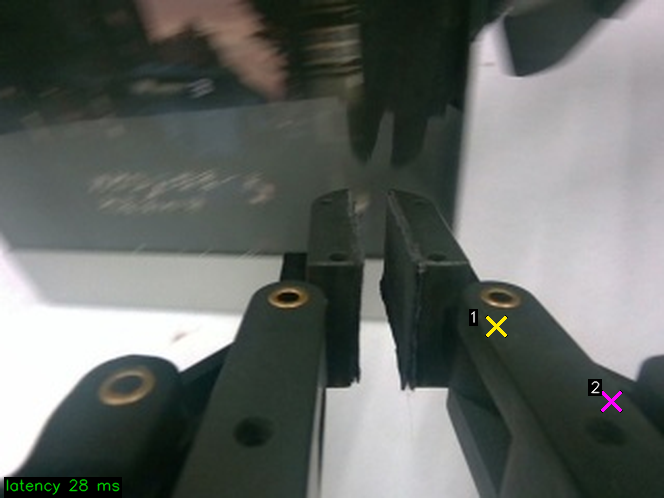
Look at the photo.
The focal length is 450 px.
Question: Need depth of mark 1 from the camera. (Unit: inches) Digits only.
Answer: 2.6

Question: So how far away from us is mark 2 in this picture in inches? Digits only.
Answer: 2.1

